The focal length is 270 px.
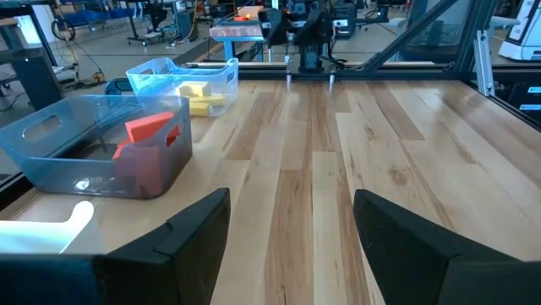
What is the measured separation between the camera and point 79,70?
3.832 m

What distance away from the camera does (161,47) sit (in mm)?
4819

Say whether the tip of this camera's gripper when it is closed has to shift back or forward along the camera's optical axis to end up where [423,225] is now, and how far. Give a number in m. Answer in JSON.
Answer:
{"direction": "back", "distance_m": 0.035}

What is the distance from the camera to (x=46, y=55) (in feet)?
8.420

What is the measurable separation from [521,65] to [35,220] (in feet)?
3.119

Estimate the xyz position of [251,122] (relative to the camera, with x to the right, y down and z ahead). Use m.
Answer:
(-0.038, -0.058, 0.493)

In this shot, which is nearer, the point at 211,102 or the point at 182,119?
the point at 182,119

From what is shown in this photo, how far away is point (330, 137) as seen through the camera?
43.7 centimetres

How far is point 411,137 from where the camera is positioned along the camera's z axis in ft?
1.402

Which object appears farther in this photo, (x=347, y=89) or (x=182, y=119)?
(x=347, y=89)

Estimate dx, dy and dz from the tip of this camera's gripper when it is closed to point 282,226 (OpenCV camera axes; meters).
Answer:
(0.000, 0.054, 0.171)

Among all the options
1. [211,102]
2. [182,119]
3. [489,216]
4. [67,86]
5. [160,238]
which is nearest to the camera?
[160,238]

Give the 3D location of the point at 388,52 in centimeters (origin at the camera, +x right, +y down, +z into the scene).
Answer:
(27.8, -24.4, 65.3)

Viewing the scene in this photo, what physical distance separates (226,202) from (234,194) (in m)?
0.235

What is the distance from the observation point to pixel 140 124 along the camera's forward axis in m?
0.330

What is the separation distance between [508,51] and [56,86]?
4206 millimetres

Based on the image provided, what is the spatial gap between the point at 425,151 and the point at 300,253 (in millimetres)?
259

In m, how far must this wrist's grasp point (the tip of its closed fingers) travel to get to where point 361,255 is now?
0.171

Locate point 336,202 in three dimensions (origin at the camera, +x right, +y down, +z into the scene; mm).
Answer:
(71, 54, 308)

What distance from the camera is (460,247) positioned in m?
0.063

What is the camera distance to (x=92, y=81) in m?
3.577

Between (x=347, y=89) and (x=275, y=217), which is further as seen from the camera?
(x=347, y=89)

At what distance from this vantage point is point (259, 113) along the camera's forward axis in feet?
1.733

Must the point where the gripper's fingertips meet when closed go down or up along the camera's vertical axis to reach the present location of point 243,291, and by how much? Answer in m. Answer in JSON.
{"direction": "down", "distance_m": 0.092}

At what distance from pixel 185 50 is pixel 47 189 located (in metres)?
4.739

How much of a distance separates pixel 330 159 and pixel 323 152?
2.1 centimetres

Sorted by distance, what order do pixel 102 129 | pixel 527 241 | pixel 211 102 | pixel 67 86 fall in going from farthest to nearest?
pixel 67 86
pixel 211 102
pixel 102 129
pixel 527 241
